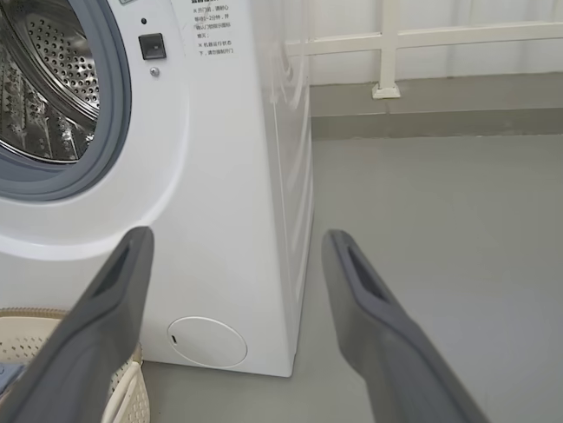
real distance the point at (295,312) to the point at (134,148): 29.4 centimeters.
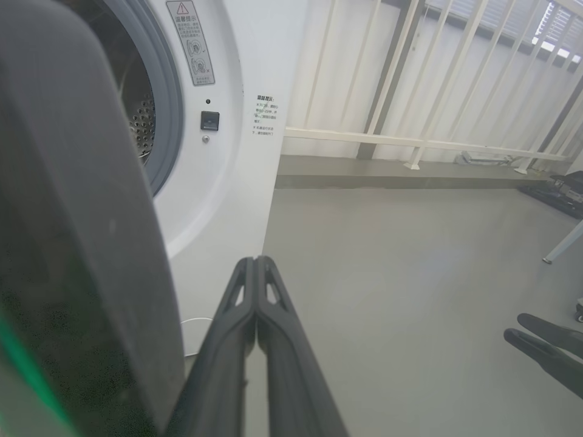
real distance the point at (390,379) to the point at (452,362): 17.0 centimeters.
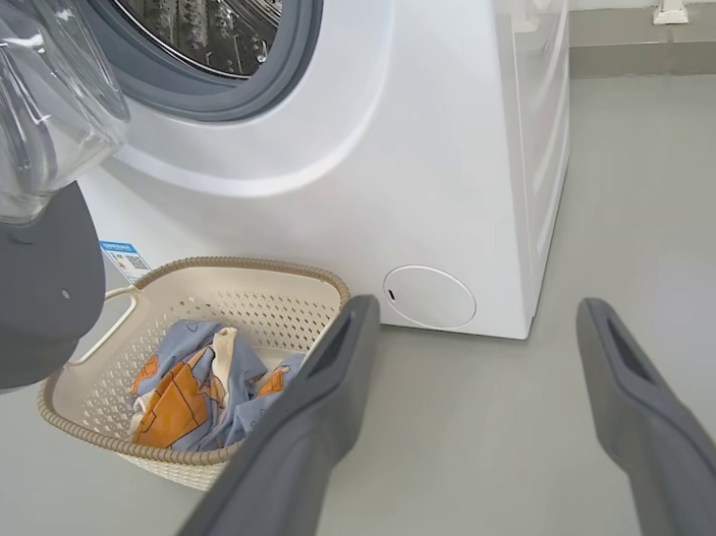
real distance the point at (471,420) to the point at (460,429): 1.4 centimeters.
